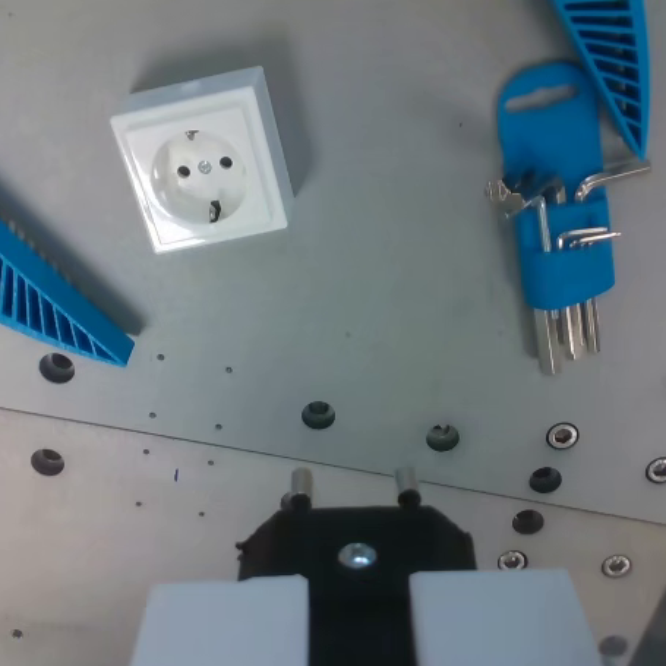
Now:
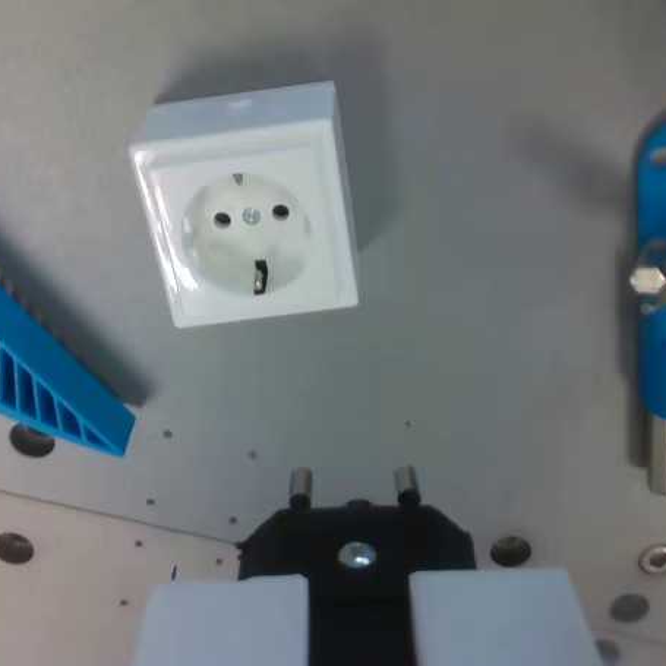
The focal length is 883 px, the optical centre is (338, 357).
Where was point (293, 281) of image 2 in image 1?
[237, 210]
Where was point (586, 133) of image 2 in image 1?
[454, 91]
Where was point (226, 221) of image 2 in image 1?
[186, 173]
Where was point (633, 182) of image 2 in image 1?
[494, 126]
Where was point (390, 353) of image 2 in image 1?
[327, 276]
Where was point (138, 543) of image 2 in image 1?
[145, 451]
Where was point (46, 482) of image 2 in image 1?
[69, 403]
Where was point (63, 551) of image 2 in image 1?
[86, 461]
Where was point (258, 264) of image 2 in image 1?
[213, 203]
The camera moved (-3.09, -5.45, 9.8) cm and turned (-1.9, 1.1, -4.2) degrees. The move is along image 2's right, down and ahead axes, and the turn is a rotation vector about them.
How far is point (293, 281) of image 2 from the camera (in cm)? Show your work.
Same point in image 1: (237, 210)
Lens distortion: small
With the camera's turn undone = (237, 210) rotated by (1.9, -1.1, 4.2) degrees = (231, 172)
Disparity in y = 172 - 281 = -109 px
Pixels from centre = 172 - 357 = -185 px
Depth = (focal length · move down - pixels from centre · move ahead) / disparity = (883 · (-5.45) - (-185) · 9.8) / (-109) = (-4812.35 - (-1813)) / (-109) = -2999.35 / (-109) = 27.5 cm
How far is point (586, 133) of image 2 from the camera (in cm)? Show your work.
Same point in image 1: (454, 91)
Lens distortion: small
With the camera's turn undone = (454, 91) rotated by (1.9, -1.1, 4.2) degrees = (458, 68)
Disparity in x = 458 - 586 = -128 px
Pixels from centre = 458 - 338 = 120 px
Depth = (focal length · move right - pixels from centre · move ahead) / disparity = (883 · (-3.09) - 120 · 9.8) / (-128) = (-2728.47 - 1176) / (-128) = -3904.47 / (-128) = 30.5 cm
